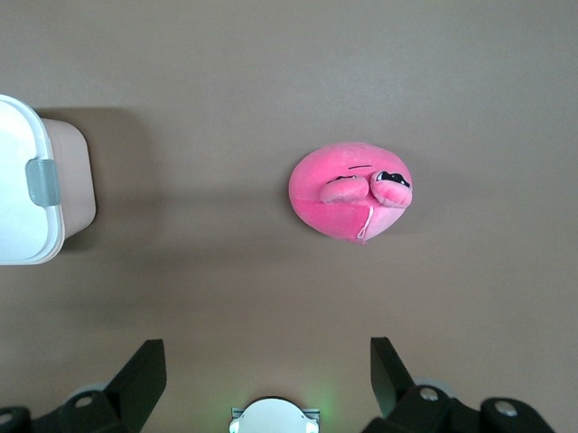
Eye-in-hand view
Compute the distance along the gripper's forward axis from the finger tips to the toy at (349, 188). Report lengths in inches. Still 10.7 inches.
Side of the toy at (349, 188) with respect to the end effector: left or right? I'm going with right.
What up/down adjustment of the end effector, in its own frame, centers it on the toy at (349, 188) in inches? Should be 2.5 inches up.
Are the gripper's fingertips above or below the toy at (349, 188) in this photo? The gripper's fingertips appear below the toy at (349, 188) in the photo.
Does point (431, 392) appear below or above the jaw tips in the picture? Point (431, 392) appears below the jaw tips in the picture.
